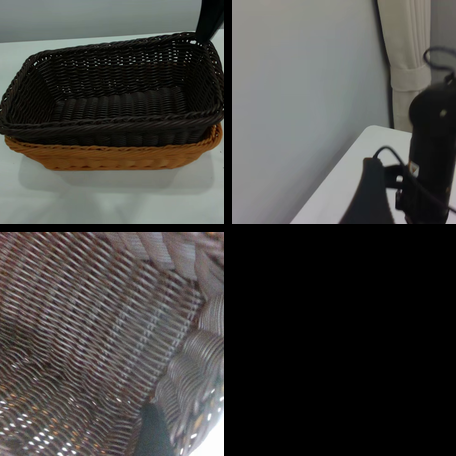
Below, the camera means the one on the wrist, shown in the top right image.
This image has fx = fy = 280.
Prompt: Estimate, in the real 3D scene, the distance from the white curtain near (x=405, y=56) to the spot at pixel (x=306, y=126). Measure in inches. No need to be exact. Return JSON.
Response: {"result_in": 17}

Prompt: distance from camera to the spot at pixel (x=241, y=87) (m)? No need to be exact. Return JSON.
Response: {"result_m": 0.58}

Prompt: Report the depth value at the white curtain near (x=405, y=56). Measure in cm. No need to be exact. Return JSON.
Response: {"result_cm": 95}

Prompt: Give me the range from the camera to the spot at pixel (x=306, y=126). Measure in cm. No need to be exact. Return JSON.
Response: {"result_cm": 76}

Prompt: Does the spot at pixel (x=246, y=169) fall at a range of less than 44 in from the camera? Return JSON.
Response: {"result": true}

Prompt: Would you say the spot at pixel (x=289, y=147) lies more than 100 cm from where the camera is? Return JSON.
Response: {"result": false}

